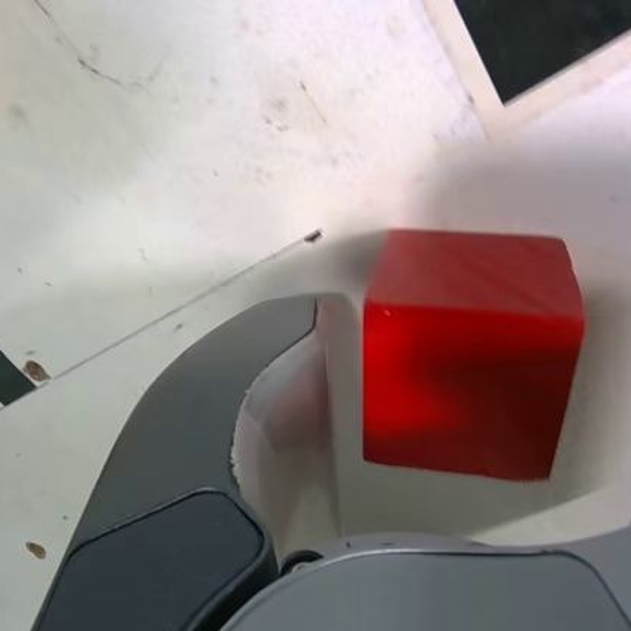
The range from the camera to the red cube is 104 mm.
Width-wise, the red cube comes in at 39 mm.
